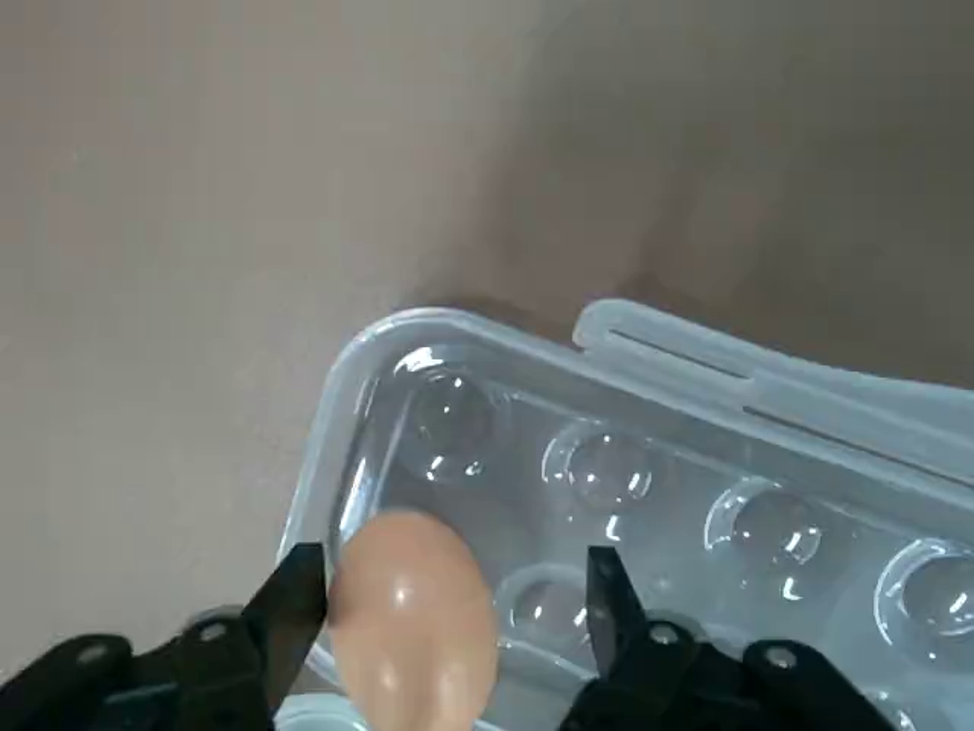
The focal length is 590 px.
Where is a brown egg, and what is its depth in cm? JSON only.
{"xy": [411, 608], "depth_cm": 12.7}
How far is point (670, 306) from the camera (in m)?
0.16
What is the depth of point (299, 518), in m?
0.17
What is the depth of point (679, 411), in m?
0.15
